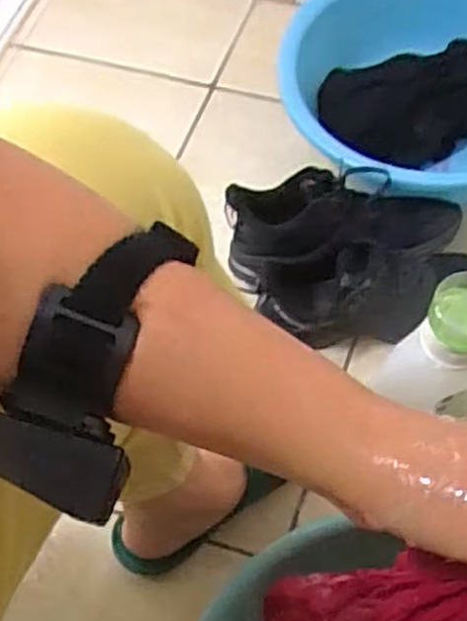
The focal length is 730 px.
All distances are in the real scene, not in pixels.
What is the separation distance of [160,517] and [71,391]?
44.6 cm

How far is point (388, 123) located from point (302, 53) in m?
0.157

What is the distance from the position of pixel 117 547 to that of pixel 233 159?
1.936 feet

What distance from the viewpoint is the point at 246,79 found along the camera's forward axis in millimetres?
1127

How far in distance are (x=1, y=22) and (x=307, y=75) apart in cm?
56.5

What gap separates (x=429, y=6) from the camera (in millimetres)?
994

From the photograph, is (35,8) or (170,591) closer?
(170,591)

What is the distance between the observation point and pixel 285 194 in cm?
86.6

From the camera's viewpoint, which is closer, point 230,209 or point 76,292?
point 76,292

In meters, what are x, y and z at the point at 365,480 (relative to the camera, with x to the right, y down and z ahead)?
(0.046, 0.059, 0.243)

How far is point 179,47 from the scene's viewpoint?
123.8 cm

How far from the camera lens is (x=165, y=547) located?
0.701m

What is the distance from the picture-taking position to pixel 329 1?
1.027 m

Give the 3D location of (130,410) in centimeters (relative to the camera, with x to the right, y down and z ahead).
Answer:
(-4.0, 3.9, 28.2)

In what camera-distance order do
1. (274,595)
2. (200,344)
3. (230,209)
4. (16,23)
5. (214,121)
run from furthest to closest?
1. (16,23)
2. (214,121)
3. (230,209)
4. (274,595)
5. (200,344)

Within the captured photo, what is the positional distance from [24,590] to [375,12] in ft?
2.750

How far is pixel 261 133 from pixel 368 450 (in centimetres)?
90.4

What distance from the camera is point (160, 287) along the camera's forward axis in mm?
275

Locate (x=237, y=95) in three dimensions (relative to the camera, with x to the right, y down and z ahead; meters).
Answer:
(0.010, -0.311, 1.128)

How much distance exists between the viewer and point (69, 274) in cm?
27.0

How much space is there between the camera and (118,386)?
0.909ft

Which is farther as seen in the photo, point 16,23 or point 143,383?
point 16,23

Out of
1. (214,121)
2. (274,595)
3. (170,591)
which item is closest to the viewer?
(274,595)
